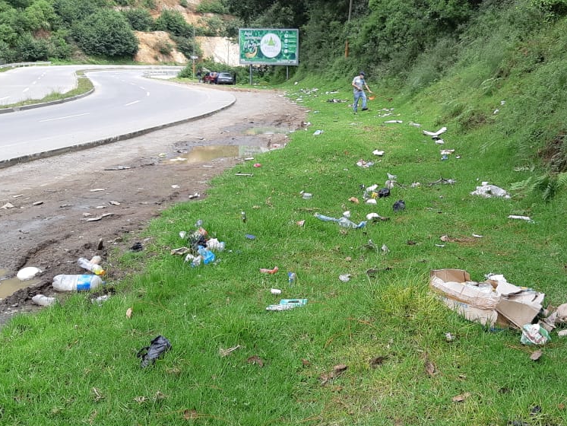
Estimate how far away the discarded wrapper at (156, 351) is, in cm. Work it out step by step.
Endpoints: (140, 364), (169, 340)
True size ~ 23.9 cm
Apparent size = sqrt((169 - 140)**2 + (364 - 340)**2) = 38 px
Focal length ~ 530 px
Distance from the camera = focal length * true size / apparent size = 530 * 23.9 / 38 = 333.3 cm
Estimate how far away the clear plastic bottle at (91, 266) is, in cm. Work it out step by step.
Endpoints: (77, 260), (104, 273)
True size ~ 27.1 cm
Apparent size = sqrt((104 - 77)**2 + (273 - 260)**2) = 30 px
Distance from the camera = focal length * true size / apparent size = 530 * 27.1 / 30 = 478.8 cm
